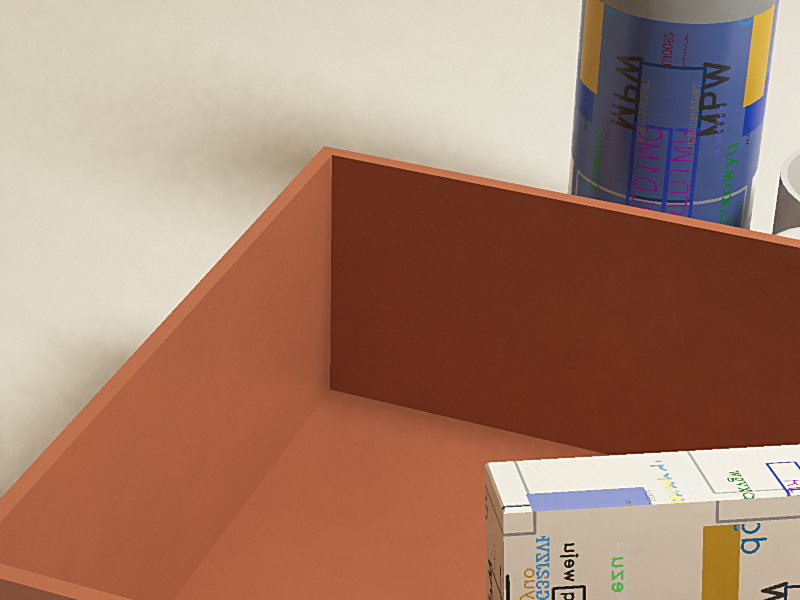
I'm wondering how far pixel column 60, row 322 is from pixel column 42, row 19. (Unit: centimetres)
Approximately 35.2 centimetres
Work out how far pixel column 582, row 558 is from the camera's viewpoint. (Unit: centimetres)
Approximately 62.5 centimetres
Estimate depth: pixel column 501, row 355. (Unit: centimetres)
Approximately 87.8 centimetres
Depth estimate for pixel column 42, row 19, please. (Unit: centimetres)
Approximately 126.5 centimetres
